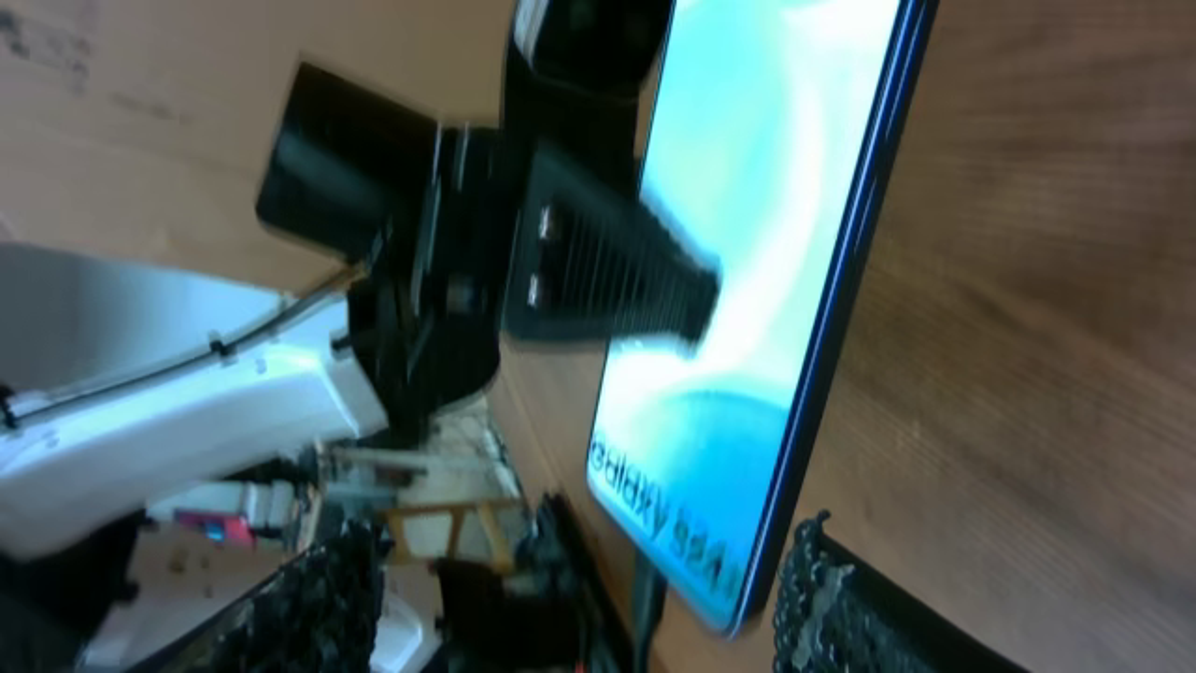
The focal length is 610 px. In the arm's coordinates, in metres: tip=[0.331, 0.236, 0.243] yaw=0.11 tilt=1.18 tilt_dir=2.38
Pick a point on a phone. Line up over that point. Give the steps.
Phone: pixel (791, 71)
Where the gripper would land: (1178, 562)
Offset right in the picture ≈ 0.024 m (measured parallel to the ground, though from here the point appears left of the landing spot)
Offset up in the picture ≈ 0.094 m
Picture right, in the arm's axes = (cos(yaw), sin(yaw)) = (cos(0.11), sin(0.11)) = (0.994, 0.110)
Picture up, in the arm's axes = (-sin(yaw), cos(yaw)) = (-0.110, 0.994)
Move = offset right × picture right + offset up × picture up = 0.024 × (0.994, 0.110) + 0.094 × (-0.110, 0.994) = (0.014, 0.096) m
Goal = tip + move = (0.331, 0.236) + (0.014, 0.096) = (0.345, 0.332) m
Length of the move = √(0.014² + 0.096²) = 0.097 m
Lined up before moving (within 0.02 m)? 0.097 ≥ 0.02, so no
